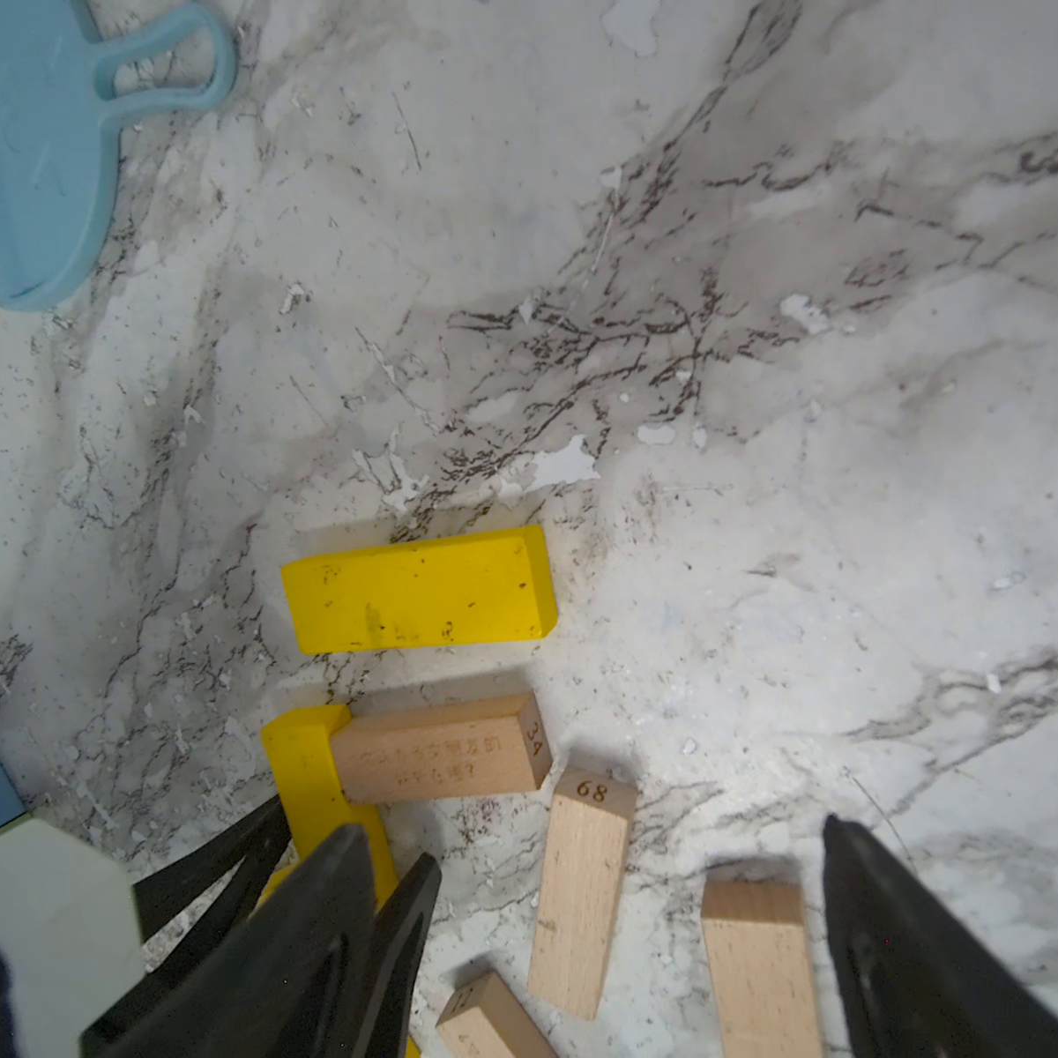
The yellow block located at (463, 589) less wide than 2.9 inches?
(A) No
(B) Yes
B
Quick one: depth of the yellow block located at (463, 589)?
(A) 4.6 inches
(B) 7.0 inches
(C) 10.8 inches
B
